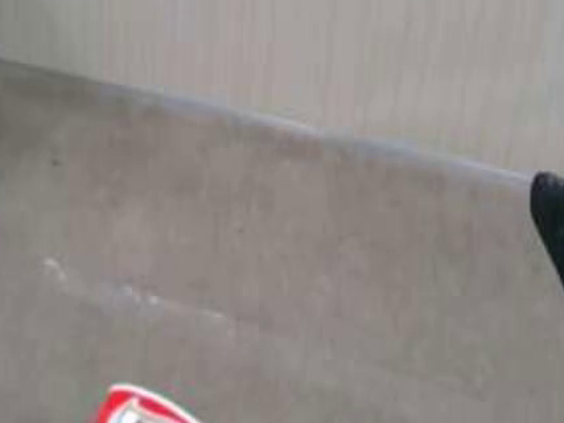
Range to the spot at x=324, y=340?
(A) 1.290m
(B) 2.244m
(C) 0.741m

C

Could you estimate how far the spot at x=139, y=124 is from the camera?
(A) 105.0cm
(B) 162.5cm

A

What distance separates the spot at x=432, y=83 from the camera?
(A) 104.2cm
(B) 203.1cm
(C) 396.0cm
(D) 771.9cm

A

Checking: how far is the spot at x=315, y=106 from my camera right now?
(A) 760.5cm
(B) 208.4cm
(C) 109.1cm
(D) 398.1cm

C

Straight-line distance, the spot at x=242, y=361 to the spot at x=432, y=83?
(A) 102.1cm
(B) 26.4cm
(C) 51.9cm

C

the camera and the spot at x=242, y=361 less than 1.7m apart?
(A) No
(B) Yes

B

